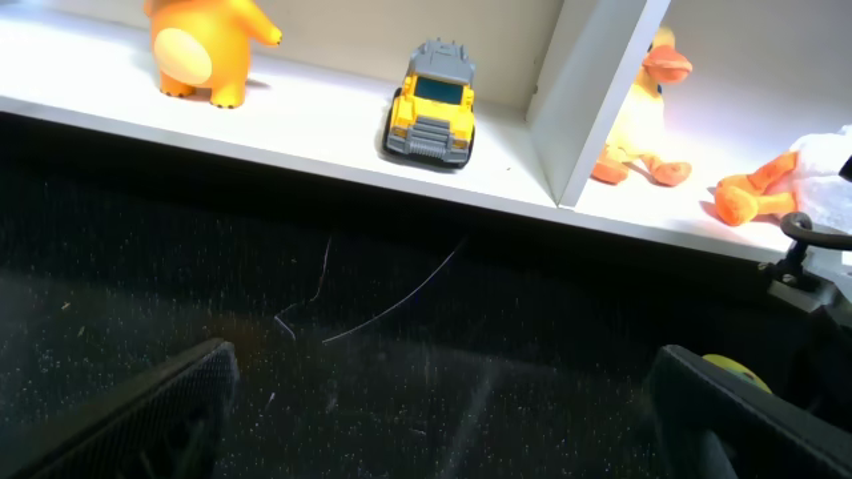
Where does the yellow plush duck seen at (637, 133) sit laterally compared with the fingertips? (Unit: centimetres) right: 16 centimetres
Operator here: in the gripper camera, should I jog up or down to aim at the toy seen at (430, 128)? up
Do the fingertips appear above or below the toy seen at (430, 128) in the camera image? below
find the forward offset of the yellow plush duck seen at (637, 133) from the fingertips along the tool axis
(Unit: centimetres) 29 centimetres
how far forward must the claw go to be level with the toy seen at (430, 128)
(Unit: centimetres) 21 centimetres
